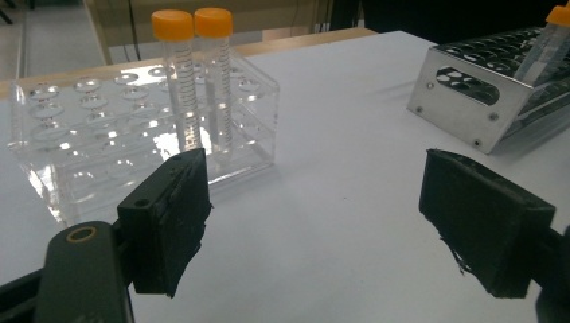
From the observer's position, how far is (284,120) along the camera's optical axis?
311 mm

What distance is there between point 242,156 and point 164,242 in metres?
0.171

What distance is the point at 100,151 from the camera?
6.64 inches

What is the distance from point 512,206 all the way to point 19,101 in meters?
0.232

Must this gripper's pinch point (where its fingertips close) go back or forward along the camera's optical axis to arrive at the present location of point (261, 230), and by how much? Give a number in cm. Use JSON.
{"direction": "forward", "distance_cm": 8.9}

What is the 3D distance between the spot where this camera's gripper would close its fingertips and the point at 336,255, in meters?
0.101

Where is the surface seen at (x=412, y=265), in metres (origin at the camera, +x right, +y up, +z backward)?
(0.082, -0.067, -0.187)

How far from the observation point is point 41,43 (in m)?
2.133

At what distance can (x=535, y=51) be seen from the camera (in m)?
0.243

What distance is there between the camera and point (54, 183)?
0.160 metres

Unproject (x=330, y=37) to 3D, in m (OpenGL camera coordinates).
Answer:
(0.093, 0.254, -0.594)

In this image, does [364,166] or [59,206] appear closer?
[59,206]

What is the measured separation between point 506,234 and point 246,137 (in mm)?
181

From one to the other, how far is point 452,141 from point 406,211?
12.7cm

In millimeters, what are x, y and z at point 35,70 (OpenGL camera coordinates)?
(-1551, 566, -1804)

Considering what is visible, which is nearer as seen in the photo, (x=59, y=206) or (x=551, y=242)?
(x=551, y=242)

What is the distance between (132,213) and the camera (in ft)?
0.206

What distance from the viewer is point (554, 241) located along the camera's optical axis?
0.063m

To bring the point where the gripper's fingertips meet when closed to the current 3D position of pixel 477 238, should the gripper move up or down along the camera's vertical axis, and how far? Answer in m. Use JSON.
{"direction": "down", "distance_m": 0.018}

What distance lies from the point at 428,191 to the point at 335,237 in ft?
0.376

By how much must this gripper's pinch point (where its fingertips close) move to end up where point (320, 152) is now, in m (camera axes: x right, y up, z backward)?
(0.024, 0.010, -0.161)

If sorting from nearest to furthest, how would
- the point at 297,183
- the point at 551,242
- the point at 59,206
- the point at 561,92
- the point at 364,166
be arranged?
the point at 551,242, the point at 59,206, the point at 297,183, the point at 364,166, the point at 561,92

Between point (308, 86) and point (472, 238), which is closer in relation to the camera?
point (472, 238)

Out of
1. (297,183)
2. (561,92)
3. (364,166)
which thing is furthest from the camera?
(561,92)

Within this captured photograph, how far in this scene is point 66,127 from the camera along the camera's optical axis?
15.7cm

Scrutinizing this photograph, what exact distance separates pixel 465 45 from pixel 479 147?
11.5cm

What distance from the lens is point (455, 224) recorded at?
0.083 meters
